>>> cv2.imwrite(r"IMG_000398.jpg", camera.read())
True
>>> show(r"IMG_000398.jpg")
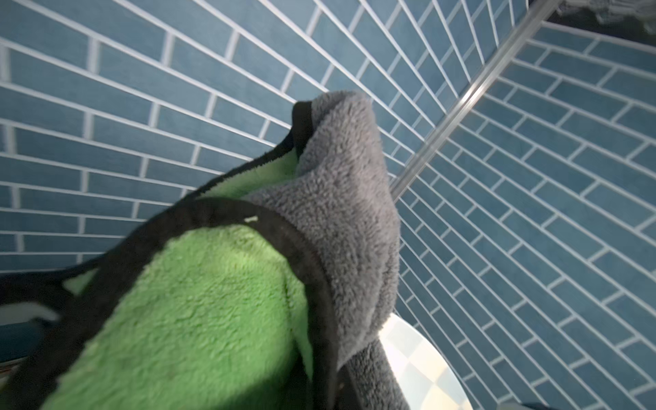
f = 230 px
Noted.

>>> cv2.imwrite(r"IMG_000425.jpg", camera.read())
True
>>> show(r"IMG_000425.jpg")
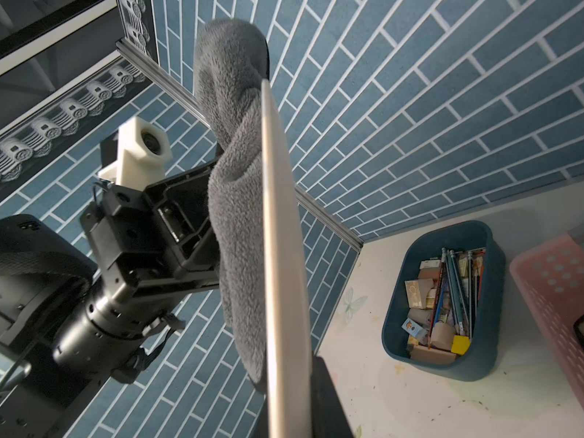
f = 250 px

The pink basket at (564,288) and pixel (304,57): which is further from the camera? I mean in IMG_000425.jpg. Farther: pixel (304,57)
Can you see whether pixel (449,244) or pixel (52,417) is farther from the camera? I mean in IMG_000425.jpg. It would be pixel (449,244).
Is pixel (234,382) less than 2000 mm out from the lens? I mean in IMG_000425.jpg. Yes
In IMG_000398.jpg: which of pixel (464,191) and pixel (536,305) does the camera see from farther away Looks like pixel (464,191).
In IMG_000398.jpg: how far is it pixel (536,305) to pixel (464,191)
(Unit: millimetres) Approximately 288 mm.
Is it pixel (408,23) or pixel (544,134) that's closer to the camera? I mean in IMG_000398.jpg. Pixel (408,23) is closer.
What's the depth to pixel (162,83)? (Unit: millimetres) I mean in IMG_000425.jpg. Looks like 724 mm.
